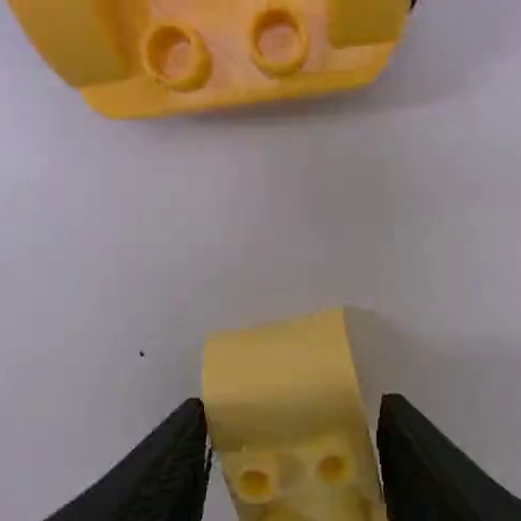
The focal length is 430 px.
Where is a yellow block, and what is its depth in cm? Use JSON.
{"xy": [280, 385], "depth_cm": 8.1}
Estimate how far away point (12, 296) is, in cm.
10.1
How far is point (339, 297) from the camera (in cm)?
9.8
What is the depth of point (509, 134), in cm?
8.6
